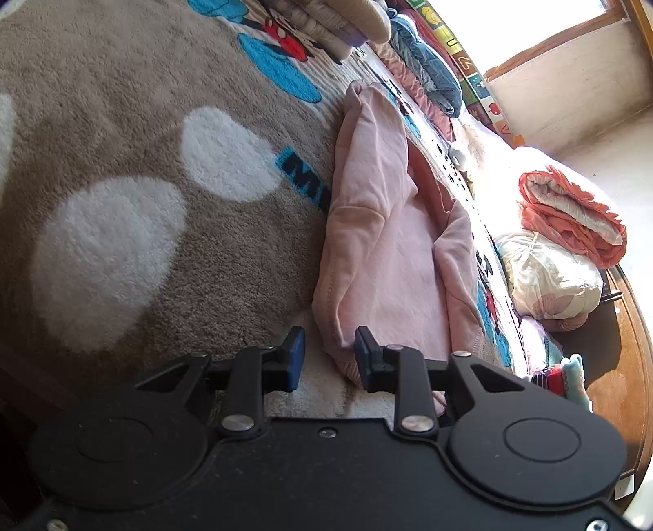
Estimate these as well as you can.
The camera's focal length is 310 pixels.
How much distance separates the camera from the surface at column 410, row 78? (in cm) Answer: 110.8 centimeters
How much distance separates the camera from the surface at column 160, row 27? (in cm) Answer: 14.4 centimeters
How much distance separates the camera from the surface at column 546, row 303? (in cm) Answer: 78.8 centimeters
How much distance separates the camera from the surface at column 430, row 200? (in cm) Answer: 38.4 centimeters
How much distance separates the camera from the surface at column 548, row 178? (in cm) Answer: 85.2 centimeters
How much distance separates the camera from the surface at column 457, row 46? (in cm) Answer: 127.8 centimeters
